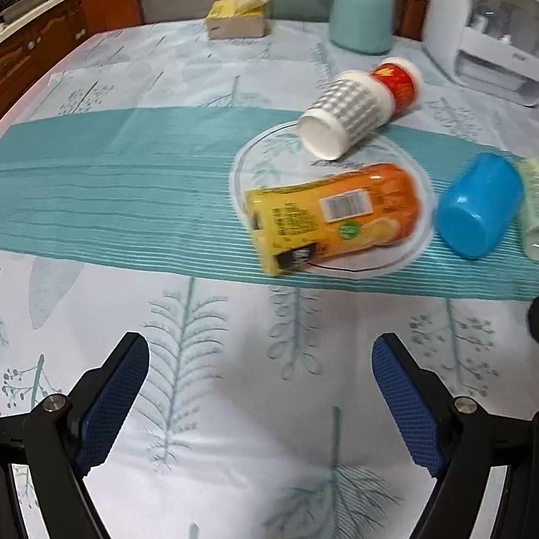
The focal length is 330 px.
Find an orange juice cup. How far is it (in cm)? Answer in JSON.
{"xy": [328, 216], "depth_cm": 21.2}
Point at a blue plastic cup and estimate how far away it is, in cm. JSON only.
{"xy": [478, 211], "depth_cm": 21.8}
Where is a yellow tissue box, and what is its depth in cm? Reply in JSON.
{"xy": [238, 18], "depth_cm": 46.4}
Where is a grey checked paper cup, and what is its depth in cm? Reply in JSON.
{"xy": [343, 118], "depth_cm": 27.7}
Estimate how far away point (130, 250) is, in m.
0.265
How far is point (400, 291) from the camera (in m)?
0.243
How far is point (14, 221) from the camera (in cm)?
28.5
